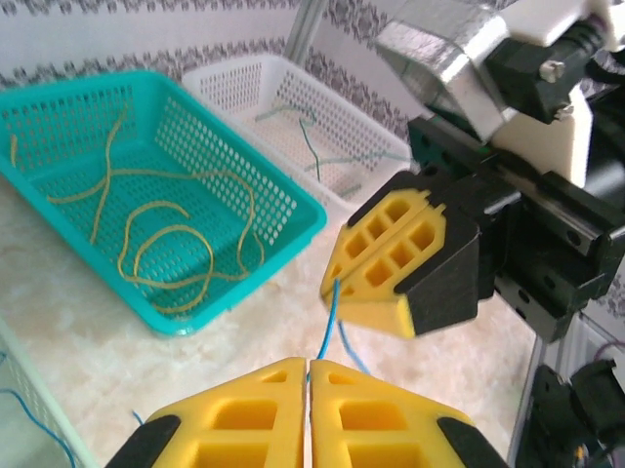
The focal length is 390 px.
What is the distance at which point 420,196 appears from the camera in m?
0.16

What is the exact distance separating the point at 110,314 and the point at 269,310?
182 millimetres

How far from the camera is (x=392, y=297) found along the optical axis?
14.7cm

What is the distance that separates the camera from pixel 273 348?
46.1cm

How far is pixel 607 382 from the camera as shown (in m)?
0.45

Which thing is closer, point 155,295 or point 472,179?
point 472,179

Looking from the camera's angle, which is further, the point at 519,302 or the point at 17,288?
the point at 17,288

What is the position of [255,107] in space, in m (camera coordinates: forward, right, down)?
(0.765, -0.101, -0.259)

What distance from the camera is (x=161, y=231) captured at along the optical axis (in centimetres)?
49.6

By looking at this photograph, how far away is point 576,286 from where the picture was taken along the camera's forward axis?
134 millimetres

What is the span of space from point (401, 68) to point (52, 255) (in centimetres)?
44.6

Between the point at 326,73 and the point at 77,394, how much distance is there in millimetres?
751

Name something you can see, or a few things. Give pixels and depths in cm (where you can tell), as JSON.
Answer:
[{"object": "blue cable", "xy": [331, 323]}, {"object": "teal basket", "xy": [294, 209], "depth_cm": 50.6}, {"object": "white basket", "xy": [245, 73], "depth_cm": 69.8}]

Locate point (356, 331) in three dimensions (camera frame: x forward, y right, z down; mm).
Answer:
(522, 69, 128)

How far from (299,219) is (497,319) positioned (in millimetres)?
397

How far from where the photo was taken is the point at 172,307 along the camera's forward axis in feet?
1.45

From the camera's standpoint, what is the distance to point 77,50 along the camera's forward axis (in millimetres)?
492
